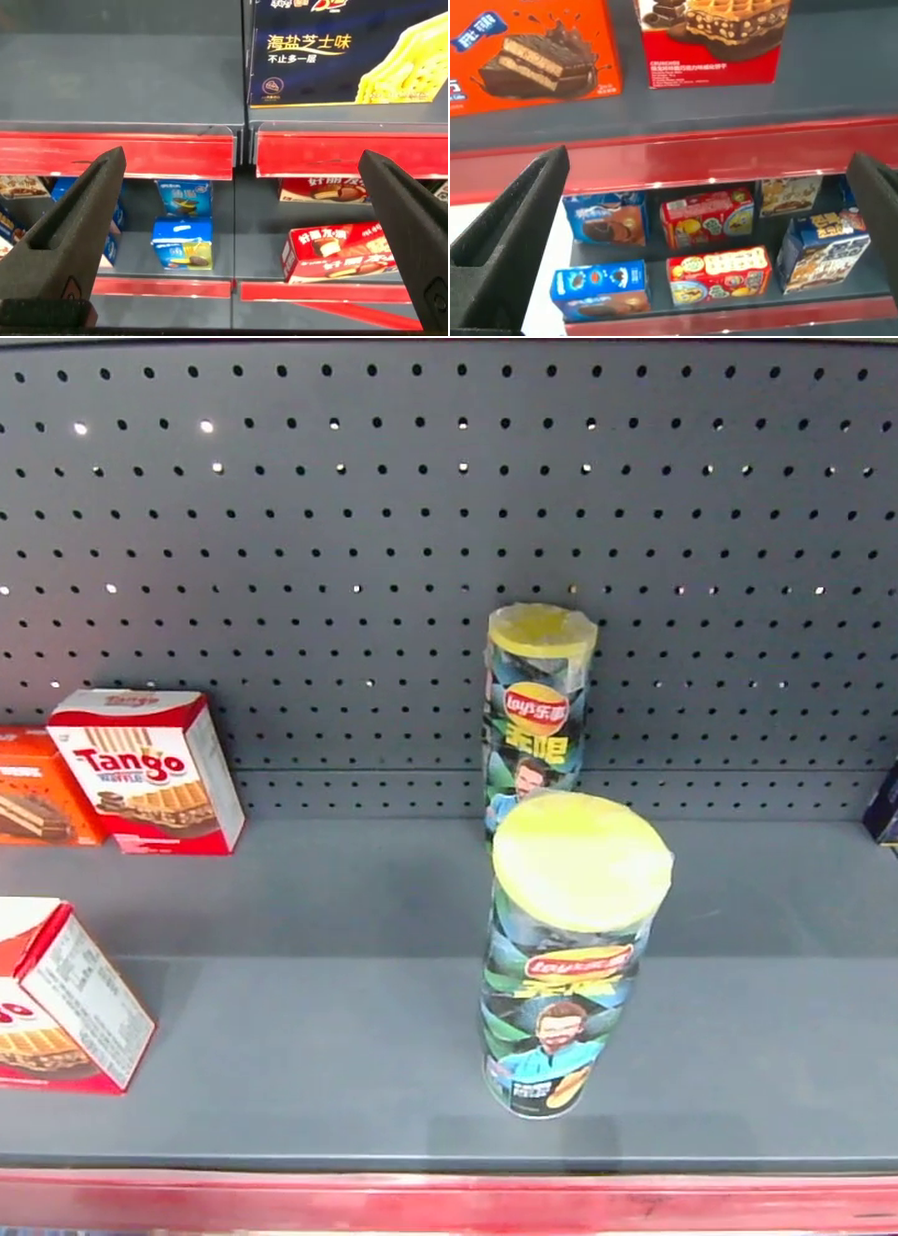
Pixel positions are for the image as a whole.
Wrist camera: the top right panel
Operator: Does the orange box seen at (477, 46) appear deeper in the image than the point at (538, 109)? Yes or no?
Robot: no
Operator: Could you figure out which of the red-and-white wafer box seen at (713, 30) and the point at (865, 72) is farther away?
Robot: The point at (865, 72) is the farther one.
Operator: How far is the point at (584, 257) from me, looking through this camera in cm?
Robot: The depth is 63.9cm.
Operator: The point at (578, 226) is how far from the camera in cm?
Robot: I'd estimate 62.7cm.
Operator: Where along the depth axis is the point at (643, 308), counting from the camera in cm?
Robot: Its depth is about 56.5cm.
